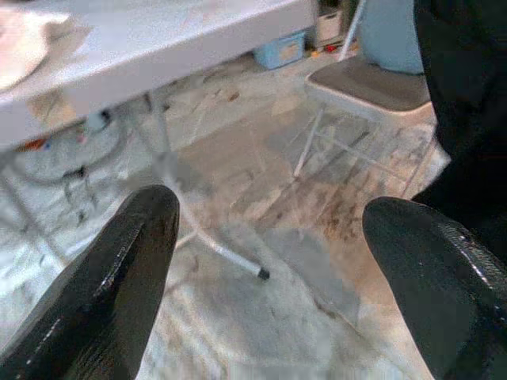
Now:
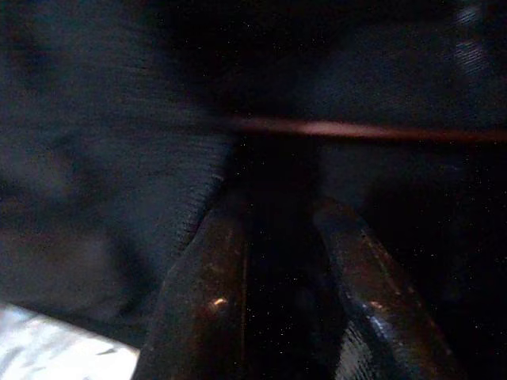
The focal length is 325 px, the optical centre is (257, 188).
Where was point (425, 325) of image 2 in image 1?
on the gripper
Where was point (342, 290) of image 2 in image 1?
on the gripper
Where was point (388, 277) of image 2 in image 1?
on the gripper
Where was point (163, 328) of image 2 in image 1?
on the gripper
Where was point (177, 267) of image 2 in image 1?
on the gripper
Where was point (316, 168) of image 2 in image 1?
out of view
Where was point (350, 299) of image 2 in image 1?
on the gripper
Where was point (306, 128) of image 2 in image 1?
out of view
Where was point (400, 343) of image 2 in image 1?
on the gripper
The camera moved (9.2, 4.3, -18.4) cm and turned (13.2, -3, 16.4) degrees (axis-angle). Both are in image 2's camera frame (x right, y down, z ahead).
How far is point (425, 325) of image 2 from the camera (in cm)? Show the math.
Match in image 1: it moves with the camera, so can't triangulate
Depth by eye ≈ 5.5 cm
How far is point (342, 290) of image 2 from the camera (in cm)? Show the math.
Match in image 1: it moves with the camera, so can't triangulate
Depth by eye ≈ 6.2 cm
